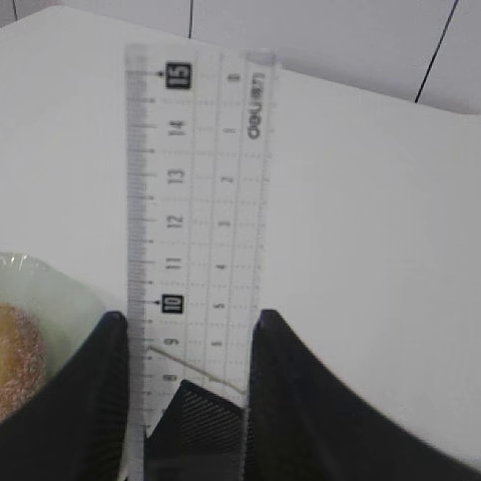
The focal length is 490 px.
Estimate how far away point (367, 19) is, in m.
0.752
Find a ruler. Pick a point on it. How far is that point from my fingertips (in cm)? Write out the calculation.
Where the fingertips would meet: pixel (187, 324), depth ≈ 12.1 cm
Ruler: pixel (200, 104), depth ≈ 9.2 cm
Forward = object depth - fingertip depth = 9.2 - 12.1 = -2.9 cm
Right of the fingertips ≈ 0.3 cm
Down from the fingertips ≈ -4.7 cm
Distance = √(forward² + right² + down²) = √((-2.9)² + 0.3² + (-4.7)²) = 5.5 cm
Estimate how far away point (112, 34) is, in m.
0.901
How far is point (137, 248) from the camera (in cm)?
10.5
